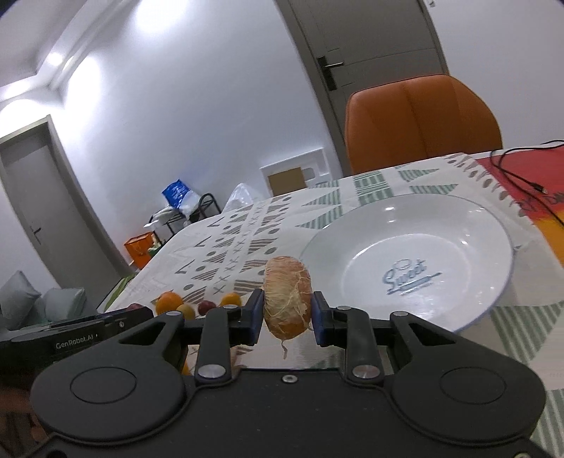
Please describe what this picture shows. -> A black gripper holds a textured orange-brown object above a table with a patterned cloth, a white plate bearing a blue design and several small round items, with an orange-brown chair and grey doors in the background.
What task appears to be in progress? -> The gripper appears to be moving a small orange-brown item near a white plate, possibly to place it there.
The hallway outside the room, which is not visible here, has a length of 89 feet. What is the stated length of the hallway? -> 89 feet
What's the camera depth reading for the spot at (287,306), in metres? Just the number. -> 0.129
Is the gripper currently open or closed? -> The gripper is closed around an orange-brown object.
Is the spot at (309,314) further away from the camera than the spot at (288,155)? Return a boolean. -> False
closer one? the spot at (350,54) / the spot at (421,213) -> spot at (421,213)
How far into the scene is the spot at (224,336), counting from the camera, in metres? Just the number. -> 0.074
